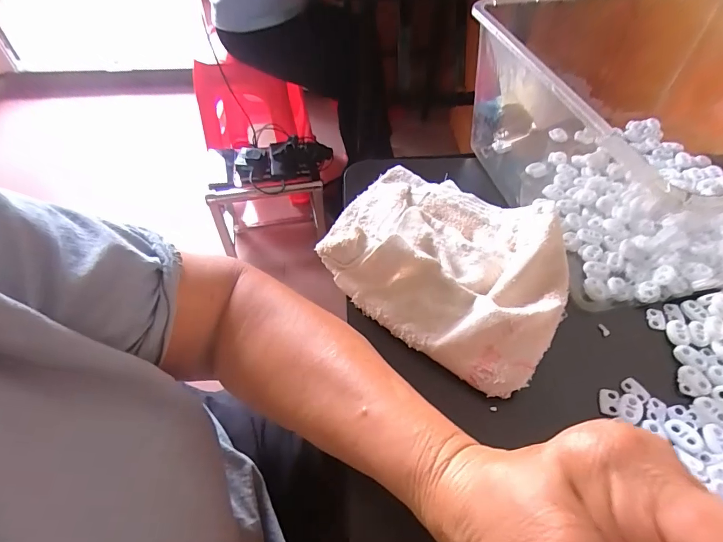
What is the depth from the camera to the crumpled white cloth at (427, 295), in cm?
34.5
